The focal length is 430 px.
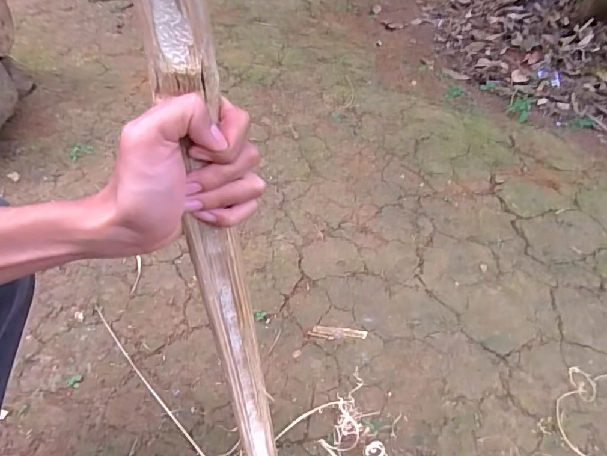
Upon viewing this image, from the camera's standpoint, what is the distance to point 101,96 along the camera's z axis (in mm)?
1151

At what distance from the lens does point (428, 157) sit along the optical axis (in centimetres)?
107.3

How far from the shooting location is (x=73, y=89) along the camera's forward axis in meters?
1.161

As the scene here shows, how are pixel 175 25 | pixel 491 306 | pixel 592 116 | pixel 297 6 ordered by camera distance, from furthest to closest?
pixel 297 6 → pixel 592 116 → pixel 491 306 → pixel 175 25

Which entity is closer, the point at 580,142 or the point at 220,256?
the point at 220,256

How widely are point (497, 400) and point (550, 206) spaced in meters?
0.523

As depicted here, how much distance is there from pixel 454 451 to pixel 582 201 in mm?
702

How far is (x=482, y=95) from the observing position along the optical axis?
4.652 ft

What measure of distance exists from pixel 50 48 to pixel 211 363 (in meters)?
1.168

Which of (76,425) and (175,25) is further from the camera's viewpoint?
(76,425)

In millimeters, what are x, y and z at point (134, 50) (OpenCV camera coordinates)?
(-524, -552, 1325)

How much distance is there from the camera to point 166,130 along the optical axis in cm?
21.7

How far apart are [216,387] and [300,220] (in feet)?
1.282

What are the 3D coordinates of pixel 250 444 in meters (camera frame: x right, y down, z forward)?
(-0.052, 0.212, 0.418)

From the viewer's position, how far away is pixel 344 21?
1.723m

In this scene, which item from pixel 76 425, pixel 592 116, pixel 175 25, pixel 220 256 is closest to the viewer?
pixel 175 25

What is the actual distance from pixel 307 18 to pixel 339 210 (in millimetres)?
997

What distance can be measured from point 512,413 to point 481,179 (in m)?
0.560

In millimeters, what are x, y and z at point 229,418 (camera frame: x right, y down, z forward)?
(-105, 269, 602)

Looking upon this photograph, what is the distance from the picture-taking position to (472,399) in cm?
65.4

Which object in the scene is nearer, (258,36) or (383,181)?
(383,181)

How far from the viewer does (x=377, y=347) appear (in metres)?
0.705

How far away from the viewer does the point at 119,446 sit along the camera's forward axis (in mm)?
570
